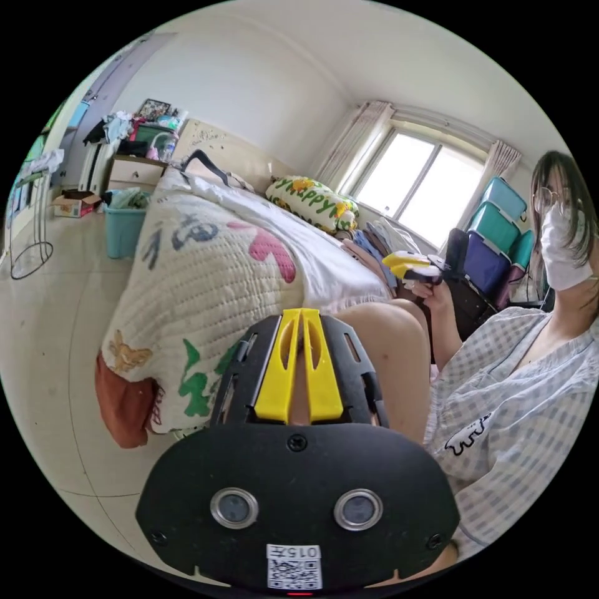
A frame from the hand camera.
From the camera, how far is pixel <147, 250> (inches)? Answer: 6.1
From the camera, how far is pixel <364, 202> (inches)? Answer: 91.0
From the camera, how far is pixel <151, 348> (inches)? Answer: 6.2
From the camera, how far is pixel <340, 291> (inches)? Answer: 12.1
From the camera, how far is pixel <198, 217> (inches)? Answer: 8.0
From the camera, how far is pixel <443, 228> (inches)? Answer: 64.4
